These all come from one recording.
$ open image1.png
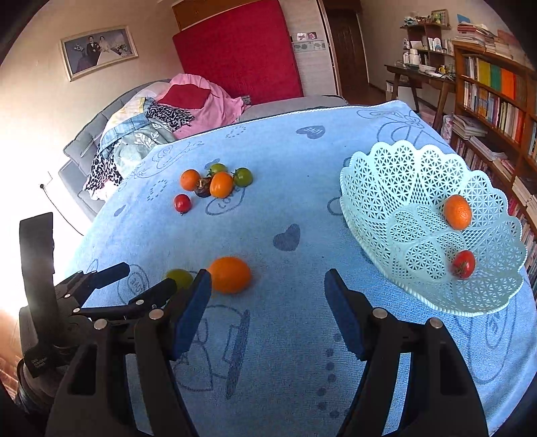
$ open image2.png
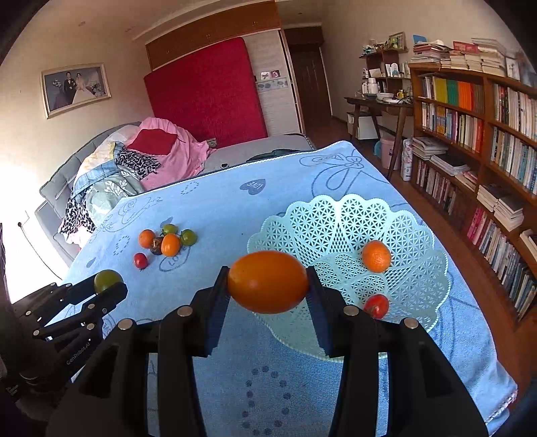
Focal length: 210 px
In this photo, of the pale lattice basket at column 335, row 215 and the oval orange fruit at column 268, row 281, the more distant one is the pale lattice basket.
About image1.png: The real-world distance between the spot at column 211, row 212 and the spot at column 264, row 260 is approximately 12.3cm.
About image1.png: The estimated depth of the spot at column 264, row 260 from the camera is 22.2cm.
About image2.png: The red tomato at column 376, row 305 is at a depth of 16.8cm.
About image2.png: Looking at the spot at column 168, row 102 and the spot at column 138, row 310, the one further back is the spot at column 168, row 102.
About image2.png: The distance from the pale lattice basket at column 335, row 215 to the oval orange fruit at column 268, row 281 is 20.4cm.
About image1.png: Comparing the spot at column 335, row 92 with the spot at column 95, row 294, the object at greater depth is the spot at column 335, row 92.
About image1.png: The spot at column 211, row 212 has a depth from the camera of 30.0cm.
